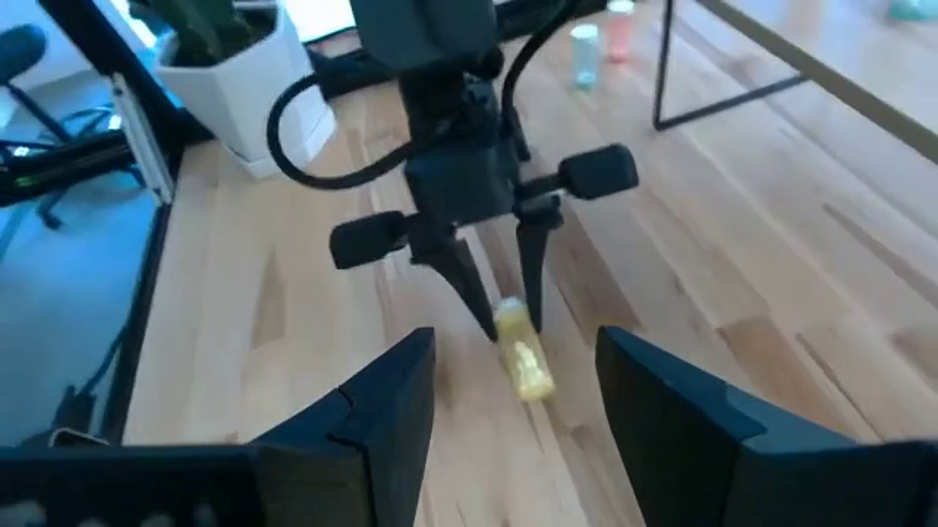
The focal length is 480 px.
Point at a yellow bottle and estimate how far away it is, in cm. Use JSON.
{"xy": [519, 343], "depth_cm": 31.8}
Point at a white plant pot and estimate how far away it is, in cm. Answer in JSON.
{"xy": [226, 92], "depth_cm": 44.6}
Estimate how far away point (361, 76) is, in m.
0.62
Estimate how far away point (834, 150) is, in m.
0.41
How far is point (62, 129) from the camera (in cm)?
211.1
